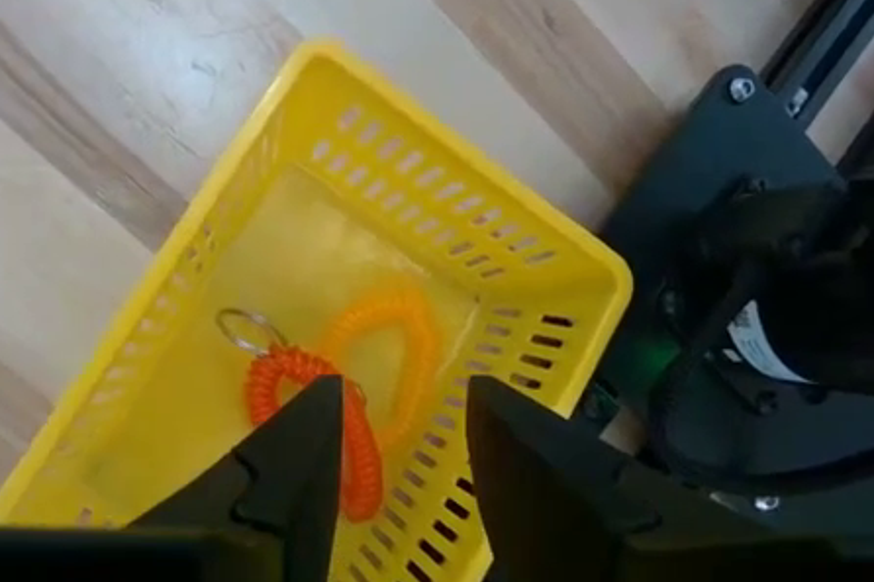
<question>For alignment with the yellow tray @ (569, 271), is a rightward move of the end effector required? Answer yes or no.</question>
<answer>yes</answer>
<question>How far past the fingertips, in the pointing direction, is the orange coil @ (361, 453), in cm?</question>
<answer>7.1 cm</answer>
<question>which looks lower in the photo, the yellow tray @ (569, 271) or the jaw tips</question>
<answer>the jaw tips</answer>
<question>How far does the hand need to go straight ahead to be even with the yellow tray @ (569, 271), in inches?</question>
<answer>3.2 in</answer>
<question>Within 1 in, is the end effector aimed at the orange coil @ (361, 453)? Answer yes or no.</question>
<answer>no</answer>
